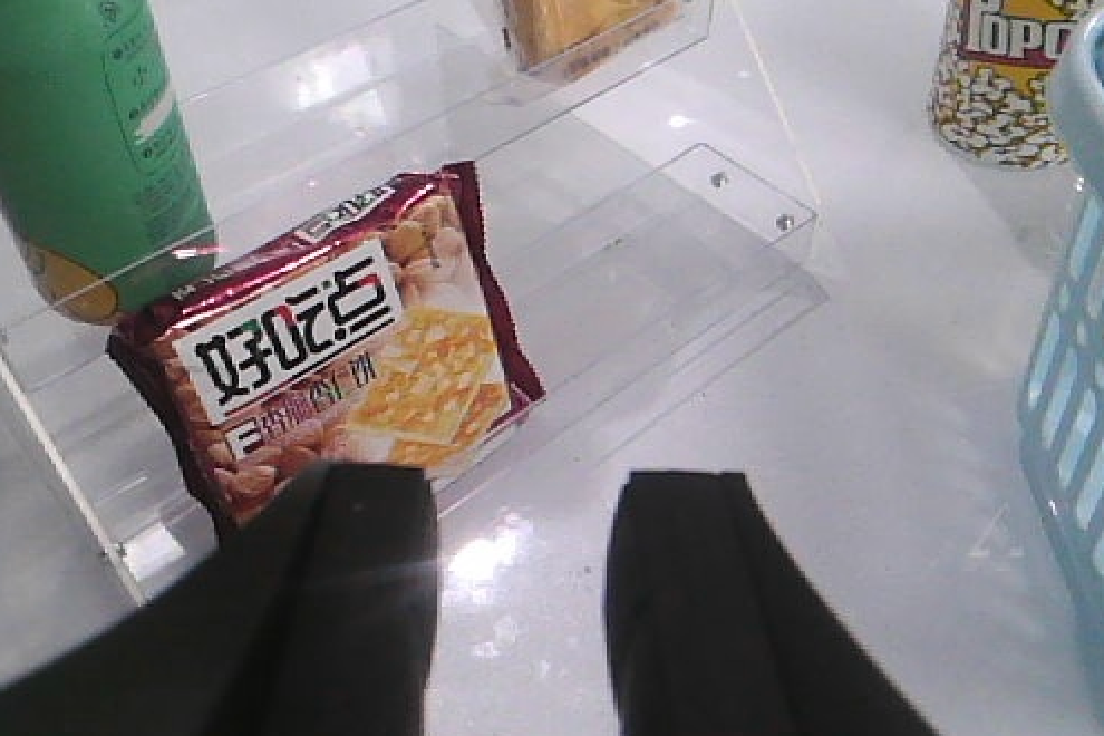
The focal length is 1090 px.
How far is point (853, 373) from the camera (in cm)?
50.3
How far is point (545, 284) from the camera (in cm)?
54.8
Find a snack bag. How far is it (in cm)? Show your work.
Pixel: (357, 340)
Edge pixels: (176, 445), (498, 290)
Apparent span = sqrt((498 - 176)^2 + (445 - 290)^2) = 357 px
Real span ≈ 13.5 cm
Depth = focal length * real span / apparent span = 1090 * 13.5 / 357 = 41.2 cm
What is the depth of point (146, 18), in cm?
33.9
